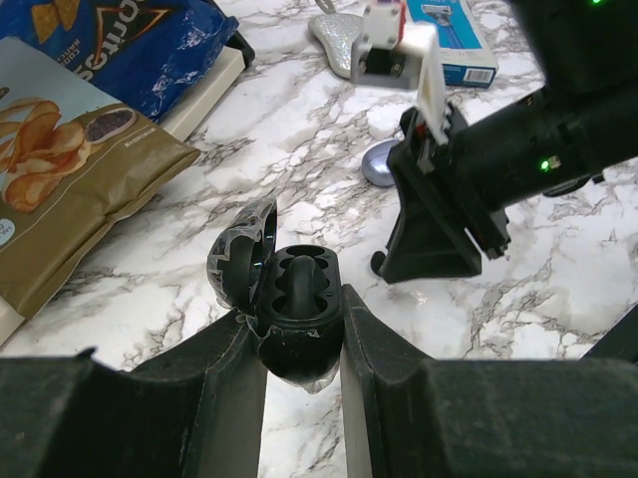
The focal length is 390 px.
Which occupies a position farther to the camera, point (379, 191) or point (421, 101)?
point (379, 191)

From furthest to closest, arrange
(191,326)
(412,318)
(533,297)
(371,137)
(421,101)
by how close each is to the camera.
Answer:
1. (371,137)
2. (533,297)
3. (412,318)
4. (191,326)
5. (421,101)

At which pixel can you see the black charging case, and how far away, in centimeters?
(299, 351), 10.1 centimeters

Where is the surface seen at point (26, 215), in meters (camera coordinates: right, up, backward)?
(-0.242, 0.023, -0.316)

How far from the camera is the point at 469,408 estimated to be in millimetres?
31

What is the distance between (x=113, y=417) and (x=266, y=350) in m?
0.061

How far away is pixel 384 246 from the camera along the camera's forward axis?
0.386 meters

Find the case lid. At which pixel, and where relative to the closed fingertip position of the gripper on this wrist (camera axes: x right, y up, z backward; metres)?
(242, 255), offset (-0.013, 0.016, 0.053)

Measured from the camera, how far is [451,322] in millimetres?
350

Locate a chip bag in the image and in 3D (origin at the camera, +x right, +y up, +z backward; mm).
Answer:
(70, 168), at (-216, 64, -331)

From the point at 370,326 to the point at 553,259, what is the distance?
374mm

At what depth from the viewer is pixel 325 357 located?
10.4 centimetres

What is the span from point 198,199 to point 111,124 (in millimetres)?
102

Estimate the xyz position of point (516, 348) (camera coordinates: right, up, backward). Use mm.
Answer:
(173, -92, -343)

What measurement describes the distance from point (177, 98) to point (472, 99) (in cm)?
37.6

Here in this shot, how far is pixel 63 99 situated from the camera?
35.6cm

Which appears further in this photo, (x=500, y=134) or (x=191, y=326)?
(x=191, y=326)

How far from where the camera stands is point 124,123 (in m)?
0.352

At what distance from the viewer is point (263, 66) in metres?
0.520

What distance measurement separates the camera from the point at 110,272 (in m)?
0.345
